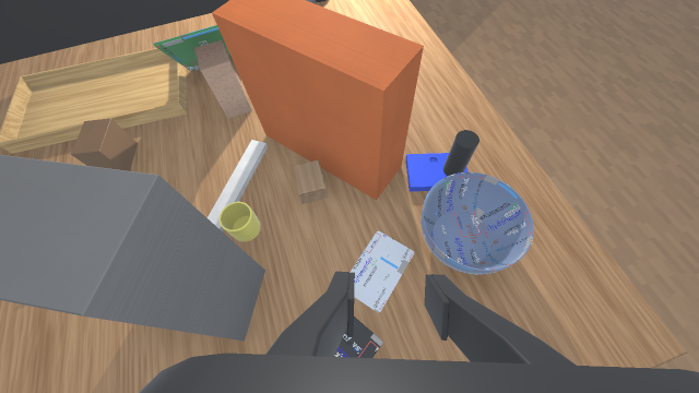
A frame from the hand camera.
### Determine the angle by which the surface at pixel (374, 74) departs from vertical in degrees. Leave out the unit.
90

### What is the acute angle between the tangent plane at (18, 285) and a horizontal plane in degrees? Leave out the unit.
0

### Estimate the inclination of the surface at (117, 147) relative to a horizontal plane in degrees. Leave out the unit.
90

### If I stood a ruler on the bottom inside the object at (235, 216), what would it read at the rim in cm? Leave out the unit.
4

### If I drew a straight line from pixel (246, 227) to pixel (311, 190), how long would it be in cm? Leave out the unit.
9

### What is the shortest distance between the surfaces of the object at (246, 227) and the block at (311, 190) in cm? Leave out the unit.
6

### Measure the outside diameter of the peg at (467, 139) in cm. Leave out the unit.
3

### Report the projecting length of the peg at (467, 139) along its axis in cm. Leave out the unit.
7

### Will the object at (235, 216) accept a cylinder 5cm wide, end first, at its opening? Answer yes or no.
No.

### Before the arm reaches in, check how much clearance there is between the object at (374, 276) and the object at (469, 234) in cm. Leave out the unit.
2

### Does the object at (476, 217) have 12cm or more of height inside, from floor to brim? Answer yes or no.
No.

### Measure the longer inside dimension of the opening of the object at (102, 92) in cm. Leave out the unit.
27

